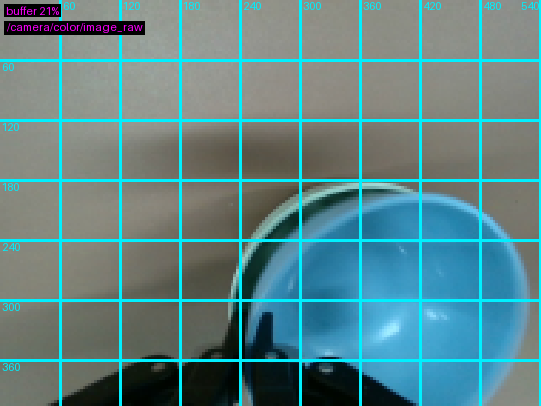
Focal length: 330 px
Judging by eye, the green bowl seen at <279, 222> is 6.8 inches from the camera.
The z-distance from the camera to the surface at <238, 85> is 7.4 inches.
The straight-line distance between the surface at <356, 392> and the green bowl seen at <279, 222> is 3.7 inches.
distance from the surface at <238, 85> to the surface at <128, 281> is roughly 5.6 inches
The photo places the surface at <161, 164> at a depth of 7.6 inches.
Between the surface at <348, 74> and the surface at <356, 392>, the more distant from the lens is the surface at <348, 74>.
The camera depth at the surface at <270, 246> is 7.1 inches.
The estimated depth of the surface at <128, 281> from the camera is 8.4 inches.
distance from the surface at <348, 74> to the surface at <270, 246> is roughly 4.5 inches
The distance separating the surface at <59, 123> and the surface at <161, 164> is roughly 2.2 inches.
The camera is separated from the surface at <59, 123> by 7.0 inches.
